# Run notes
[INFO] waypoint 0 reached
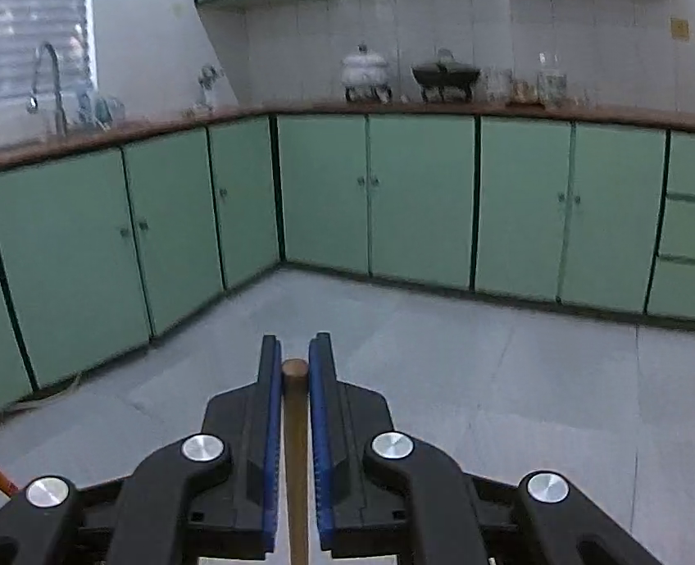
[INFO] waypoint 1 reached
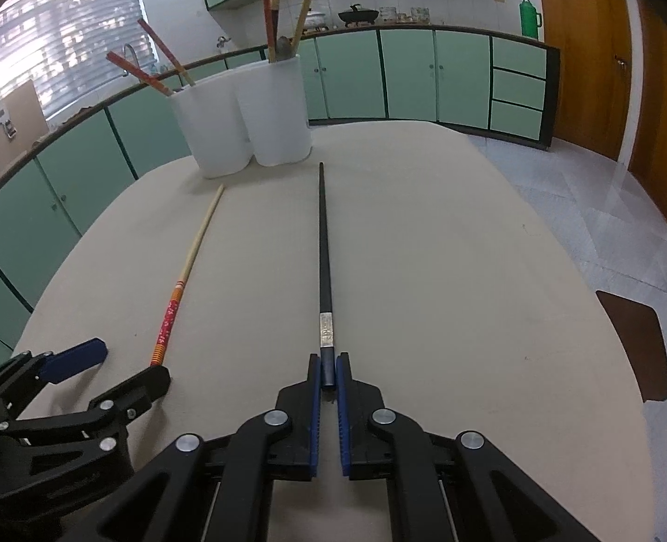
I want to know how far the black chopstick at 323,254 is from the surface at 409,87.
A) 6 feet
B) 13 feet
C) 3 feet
A) 6 feet
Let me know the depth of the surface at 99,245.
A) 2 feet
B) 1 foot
B) 1 foot
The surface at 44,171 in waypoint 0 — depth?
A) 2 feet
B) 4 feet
B) 4 feet
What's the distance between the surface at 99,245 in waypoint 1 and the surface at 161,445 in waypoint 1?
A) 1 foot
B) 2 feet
A) 1 foot
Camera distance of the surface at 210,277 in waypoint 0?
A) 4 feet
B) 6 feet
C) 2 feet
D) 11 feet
B) 6 feet
